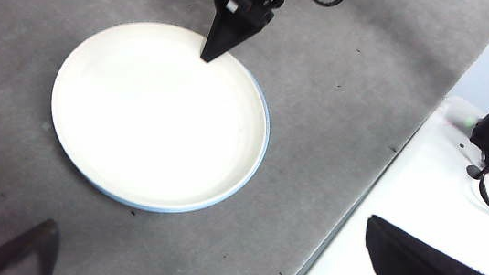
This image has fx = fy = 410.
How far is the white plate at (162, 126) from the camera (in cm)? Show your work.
Real size ≈ 22.1 cm
Edge pixels: (66, 59), (250, 176)
Size in the image = √((250 − 66)² + (176 − 59)²) = 218 px
Depth = focal length × real size ÷ size in the image = 410 × 22.1 ÷ 218 = 41.6 cm
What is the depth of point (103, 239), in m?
0.391
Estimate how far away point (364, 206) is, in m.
0.461
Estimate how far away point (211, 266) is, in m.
0.397
